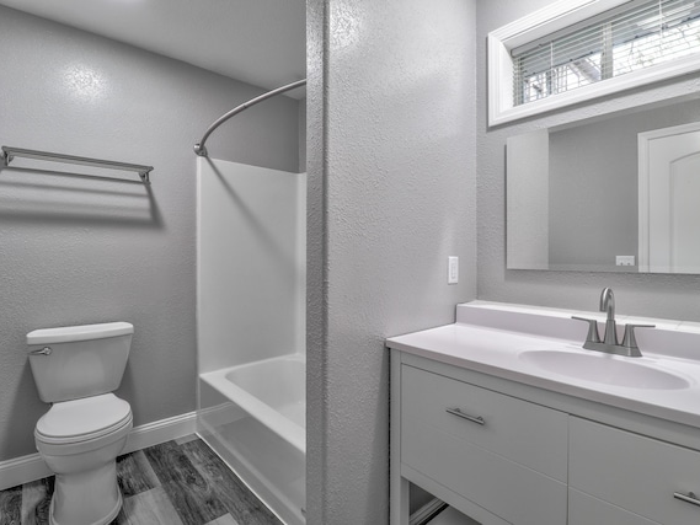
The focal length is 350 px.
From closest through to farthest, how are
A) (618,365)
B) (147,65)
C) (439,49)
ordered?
(618,365), (439,49), (147,65)

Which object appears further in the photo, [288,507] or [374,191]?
[288,507]

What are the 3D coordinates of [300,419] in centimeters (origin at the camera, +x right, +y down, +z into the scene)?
(-36, 116, 260)

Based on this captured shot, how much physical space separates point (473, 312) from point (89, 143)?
2369 mm

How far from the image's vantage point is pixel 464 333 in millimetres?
1406

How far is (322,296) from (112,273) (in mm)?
1745

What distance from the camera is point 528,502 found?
92 cm

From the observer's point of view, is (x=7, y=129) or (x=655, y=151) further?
(x=7, y=129)

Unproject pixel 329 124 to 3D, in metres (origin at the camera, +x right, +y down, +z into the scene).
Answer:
(-0.06, -0.43, 1.09)

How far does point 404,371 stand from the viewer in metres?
1.24

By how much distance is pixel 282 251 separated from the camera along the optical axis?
2887 mm

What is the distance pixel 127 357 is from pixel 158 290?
0.44 m

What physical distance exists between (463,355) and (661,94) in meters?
1.19

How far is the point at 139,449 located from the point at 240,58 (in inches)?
104

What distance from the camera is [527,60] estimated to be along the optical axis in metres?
1.60

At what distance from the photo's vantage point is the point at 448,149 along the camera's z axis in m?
1.56

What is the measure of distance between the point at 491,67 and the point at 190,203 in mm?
2046

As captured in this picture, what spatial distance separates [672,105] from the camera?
120 centimetres

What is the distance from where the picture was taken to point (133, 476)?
1.99 metres

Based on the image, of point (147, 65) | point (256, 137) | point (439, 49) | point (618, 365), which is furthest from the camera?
point (256, 137)

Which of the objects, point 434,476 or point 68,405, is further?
point 68,405

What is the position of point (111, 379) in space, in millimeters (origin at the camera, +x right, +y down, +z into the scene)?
(-1370, 671, 2052)

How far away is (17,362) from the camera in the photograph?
6.36 feet
